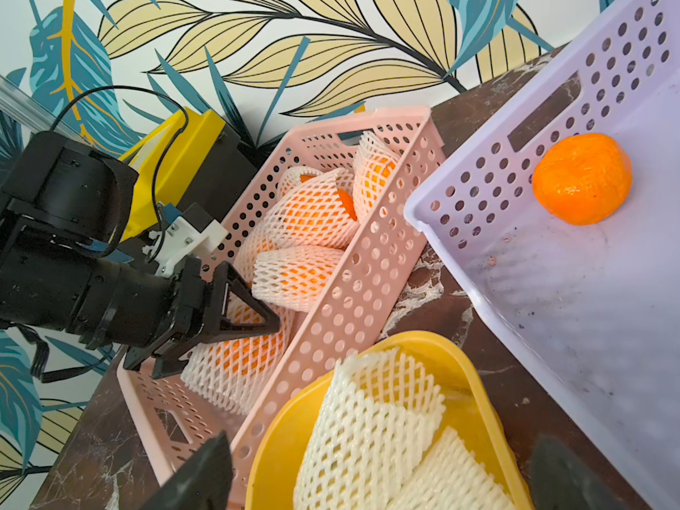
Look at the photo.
- Is the gripper going to be short of the smooth yellow tray at pixel (273, 492) even after moving 2.9 inches in the direction it points? Write 1 for yes and 0 for no.
- 1
- I'm the arm. In my wrist camera, how far is the smooth yellow tray at pixel (273, 492) above or below where I'm pointing? Reply in plain English.
- 6.6 inches down in the wrist view.
- How far should you strafe to line up with the smooth yellow tray at pixel (273, 492)? Reply in plain English.
- Estimate: 2.8 inches left.
